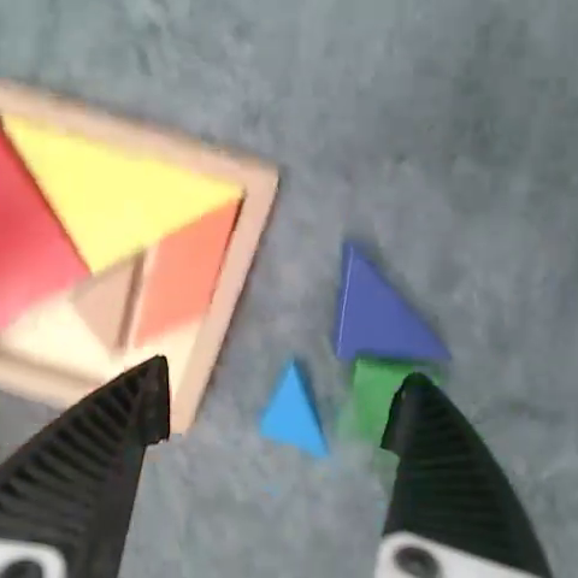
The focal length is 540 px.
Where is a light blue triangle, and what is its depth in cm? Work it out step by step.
Pixel: (296, 410)
Edge pixels: (259, 423), (316, 406)
Size in the image = sqrt((316 - 259)**2 + (423 - 406)**2) = 59 px
True size ~ 2.5 cm
Distance = focal length * true size / size in the image = 540 * 2.5 / 59 = 22.9 cm
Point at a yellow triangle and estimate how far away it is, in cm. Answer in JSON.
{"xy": [111, 199], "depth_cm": 21.3}
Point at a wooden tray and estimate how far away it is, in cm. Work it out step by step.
Pixel: (257, 211)
Edge pixels: (44, 402), (127, 120)
Size in the image = sqrt((127 - 44)**2 + (402 - 120)**2) = 294 px
True size ~ 12.5 cm
Distance = focal length * true size / size in the image = 540 * 12.5 / 294 = 23.0 cm
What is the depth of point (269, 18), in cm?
20.3
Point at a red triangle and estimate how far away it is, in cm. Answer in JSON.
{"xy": [15, 235], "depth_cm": 22.0}
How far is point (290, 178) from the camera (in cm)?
21.6
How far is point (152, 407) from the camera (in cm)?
11.4
